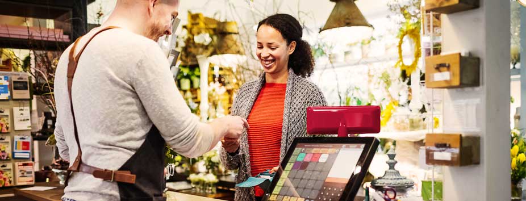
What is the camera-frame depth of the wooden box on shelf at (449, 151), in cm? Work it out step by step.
Edge pixels: (425, 149), (480, 149)
Real size across the line of sight ≈ 16.7 cm
Size in the image = 480 - 425 = 55 px
Focal length ≈ 530 px
Depth = focal length · real size / size in the image = 530 · 16.7 / 55 = 160.9 cm
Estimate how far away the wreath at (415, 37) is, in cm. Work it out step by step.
Edge pixels: (412, 22), (407, 76)
Real size across the line of sight ≈ 38.9 cm
Size in the image = √((412 - 407)² + (76 - 22)²) = 54 px
Depth = focal length · real size / size in the image = 530 · 38.9 / 54 = 381.8 cm
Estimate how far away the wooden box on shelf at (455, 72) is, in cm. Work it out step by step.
Edge pixels: (425, 70), (479, 70)
Real size across the line of sight ≈ 16.5 cm
Size in the image = 479 - 425 = 54 px
Depth = focal length · real size / size in the image = 530 · 16.5 / 54 = 161.9 cm
